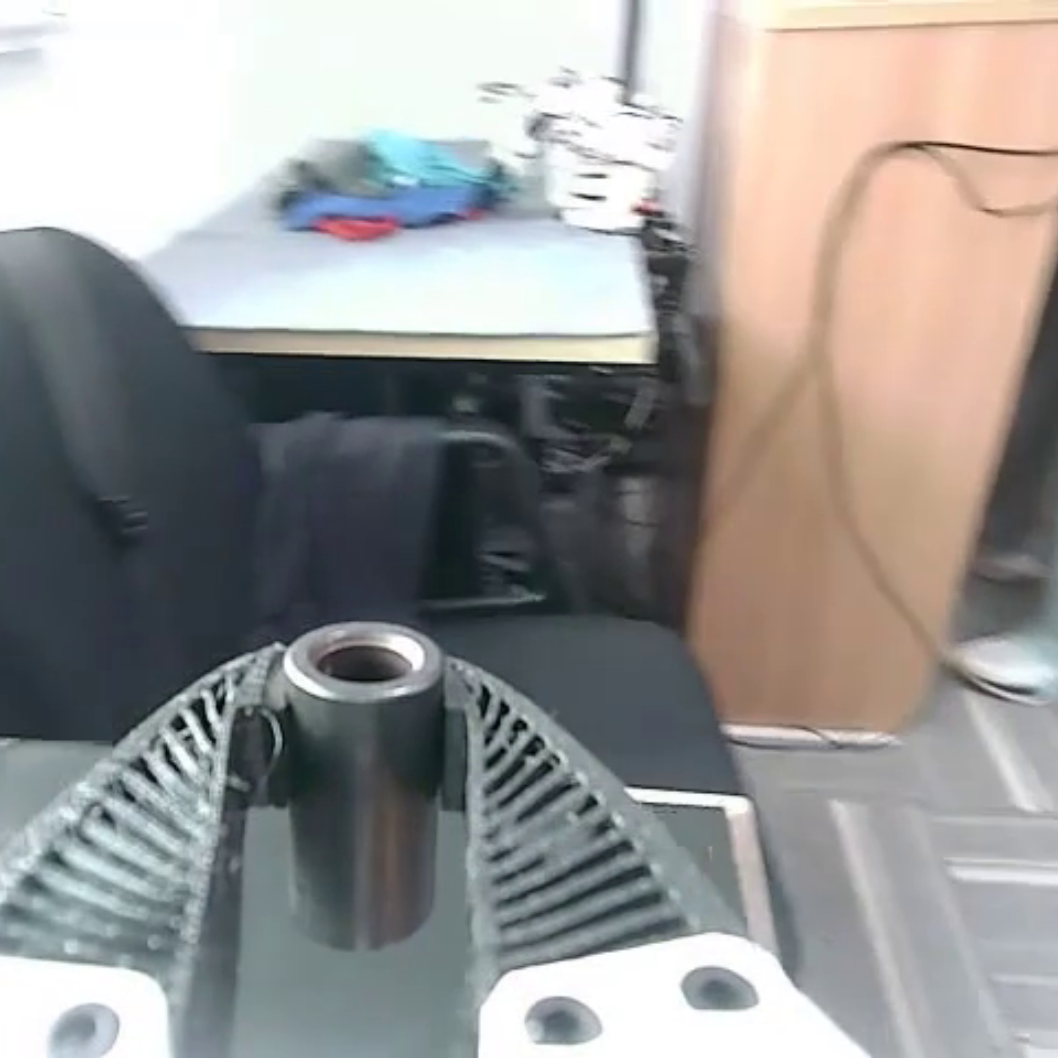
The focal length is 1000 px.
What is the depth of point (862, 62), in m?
0.766
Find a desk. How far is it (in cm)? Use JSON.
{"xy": [417, 274], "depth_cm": 84.8}
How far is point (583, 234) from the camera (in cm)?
91.9
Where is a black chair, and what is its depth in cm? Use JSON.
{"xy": [23, 463], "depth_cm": 54.3}
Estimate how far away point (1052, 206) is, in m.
0.796
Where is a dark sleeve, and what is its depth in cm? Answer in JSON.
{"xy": [362, 796], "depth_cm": 12.1}
